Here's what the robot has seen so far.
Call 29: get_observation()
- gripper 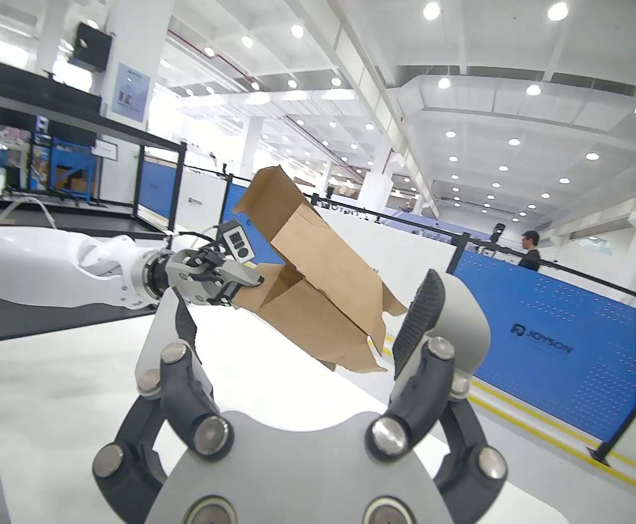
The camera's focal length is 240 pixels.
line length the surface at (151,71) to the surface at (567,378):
5.4 meters.
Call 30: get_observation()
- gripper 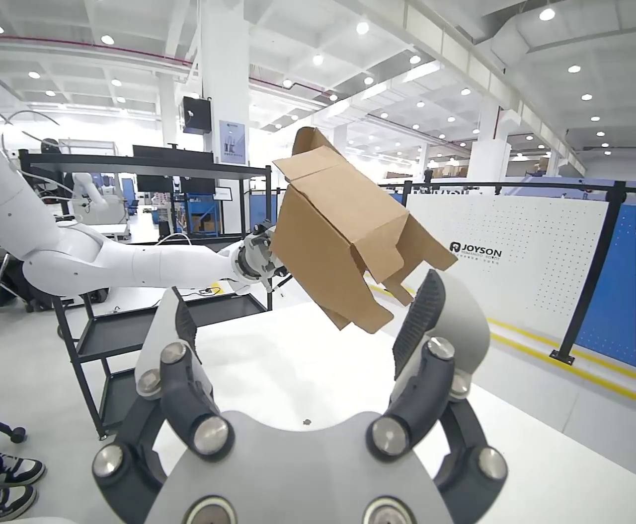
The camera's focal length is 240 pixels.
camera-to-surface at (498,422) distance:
0.4 meters.
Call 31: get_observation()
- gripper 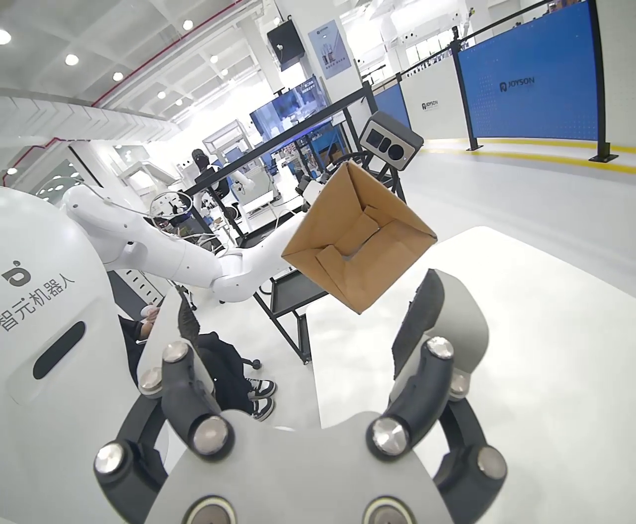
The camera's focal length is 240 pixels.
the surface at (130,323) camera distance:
1.0 meters.
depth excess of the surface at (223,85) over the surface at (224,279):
4.6 meters.
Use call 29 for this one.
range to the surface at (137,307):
0.3 meters.
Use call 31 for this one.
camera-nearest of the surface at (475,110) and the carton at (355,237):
The carton at (355,237).
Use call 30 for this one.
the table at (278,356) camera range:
0.6 meters.
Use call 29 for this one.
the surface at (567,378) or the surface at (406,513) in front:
The surface at (406,513).
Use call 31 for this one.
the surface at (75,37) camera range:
2.7 meters.
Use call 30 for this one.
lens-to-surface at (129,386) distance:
1.0 meters.
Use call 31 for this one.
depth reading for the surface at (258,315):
1.9 meters.
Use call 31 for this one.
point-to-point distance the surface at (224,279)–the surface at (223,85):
6.3 meters.
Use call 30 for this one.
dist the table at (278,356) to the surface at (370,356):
0.2 meters.
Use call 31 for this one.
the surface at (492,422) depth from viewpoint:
0.3 meters.
